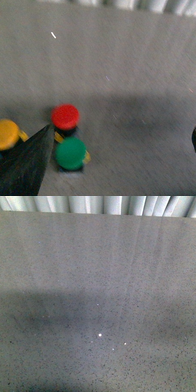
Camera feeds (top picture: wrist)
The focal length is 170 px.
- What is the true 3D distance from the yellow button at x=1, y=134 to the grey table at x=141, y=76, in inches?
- About 13.3 in.
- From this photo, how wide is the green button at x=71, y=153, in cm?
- Around 4.0 cm, I'd say.
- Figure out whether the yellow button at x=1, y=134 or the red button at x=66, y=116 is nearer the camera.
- Closer: the yellow button
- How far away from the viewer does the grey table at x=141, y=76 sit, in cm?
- Looks like 44.7 cm.
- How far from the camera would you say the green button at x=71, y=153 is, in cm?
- Around 21.9 cm.
